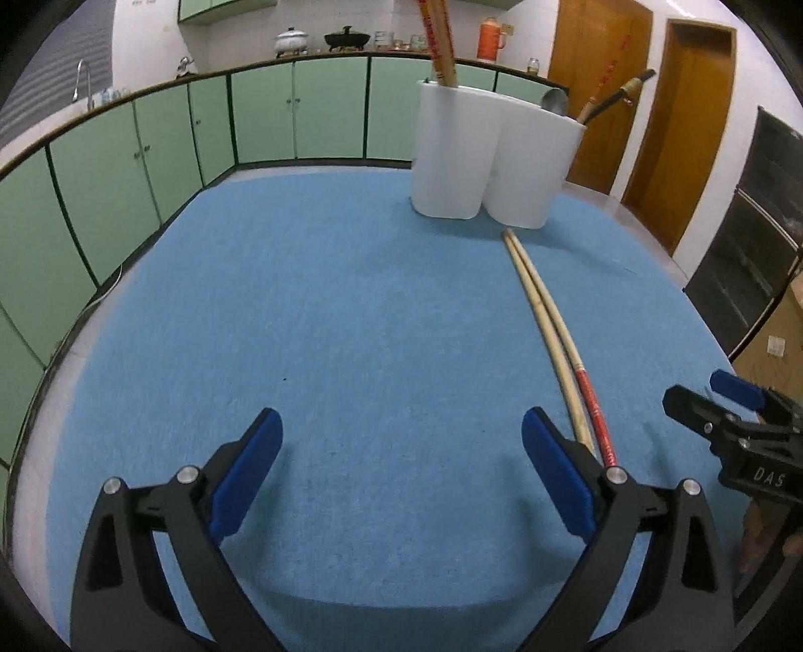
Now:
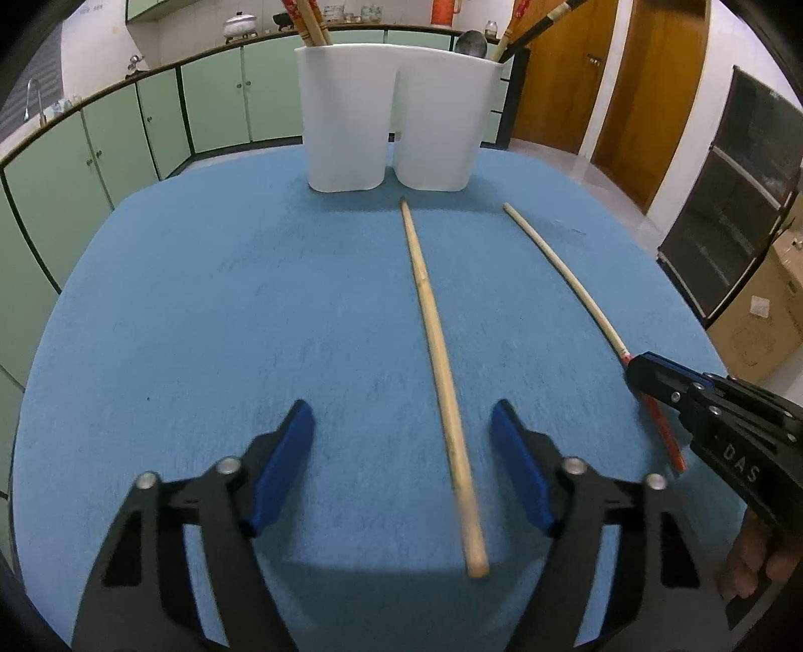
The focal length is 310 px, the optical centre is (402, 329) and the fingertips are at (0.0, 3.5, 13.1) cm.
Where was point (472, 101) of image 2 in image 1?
[560, 154]
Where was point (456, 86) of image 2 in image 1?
[548, 140]
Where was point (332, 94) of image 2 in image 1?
[454, 130]
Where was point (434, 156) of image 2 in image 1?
[523, 197]
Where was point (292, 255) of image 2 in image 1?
[415, 268]
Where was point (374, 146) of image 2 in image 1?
[478, 182]
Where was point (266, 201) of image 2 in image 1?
[377, 216]
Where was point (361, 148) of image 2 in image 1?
[467, 182]
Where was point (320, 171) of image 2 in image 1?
[428, 197]
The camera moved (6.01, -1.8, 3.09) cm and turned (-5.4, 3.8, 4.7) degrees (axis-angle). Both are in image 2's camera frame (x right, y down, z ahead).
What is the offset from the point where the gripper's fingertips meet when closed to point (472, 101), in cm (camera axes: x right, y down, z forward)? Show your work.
In image 1: (560, 154)
Lens distortion: too large to triangulate
Estimated depth: about 18.1 cm
Right of the camera: about 5.2 cm
Down from the camera: about -17.2 cm
From the fingertips = (right, down, depth) - fingertips = (5.2, -17.2, 18.1) - (0.0, 3.5, 13.1) = (5.2, -20.7, 5.0) cm
Would closing now pinch that exact spot? no
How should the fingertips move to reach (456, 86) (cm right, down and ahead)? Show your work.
In image 1: (548, 140)
Lens distortion: too large to triangulate
Estimated depth: about 16.9 cm
Right of the camera: about 3.9 cm
Down from the camera: about -17.6 cm
From the fingertips = (right, down, depth) - fingertips = (3.9, -17.6, 16.9) - (0.0, 3.5, 13.1) = (3.9, -21.1, 3.8) cm
Would closing now pinch that exact spot? no
